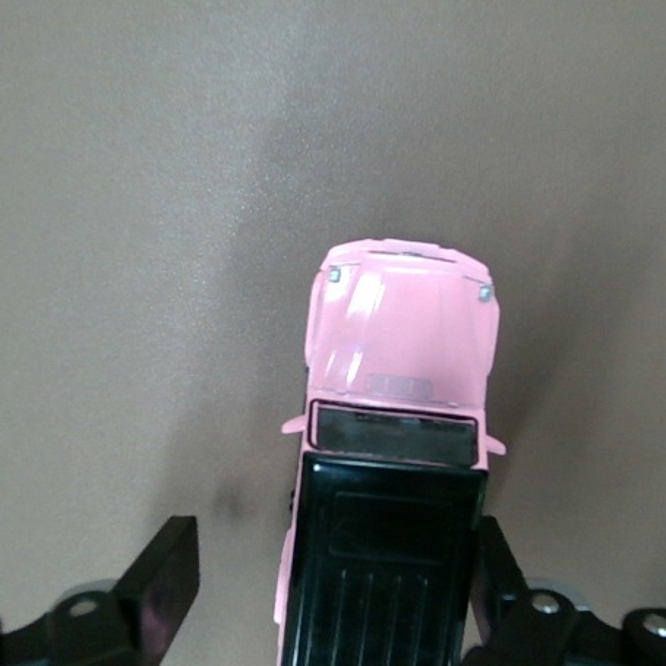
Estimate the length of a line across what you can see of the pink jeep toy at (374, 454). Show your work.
Real size: about 4.2 cm
Edge pixels: (301, 451), (486, 459)
Size in the image = sqrt((486 - 301)^2 + (459 - 451)^2) = 185 px
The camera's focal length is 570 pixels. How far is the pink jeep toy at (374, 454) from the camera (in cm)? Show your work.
Depth = focal length * real size / size in the image = 570 * 4.2 / 185 = 12.9 cm
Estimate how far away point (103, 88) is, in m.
0.160
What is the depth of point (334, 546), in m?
0.124
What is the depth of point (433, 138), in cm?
16.7
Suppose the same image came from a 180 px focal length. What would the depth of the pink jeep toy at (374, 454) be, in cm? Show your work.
Depth = focal length * real size / size in the image = 180 * 4.2 / 185 = 4.1 cm
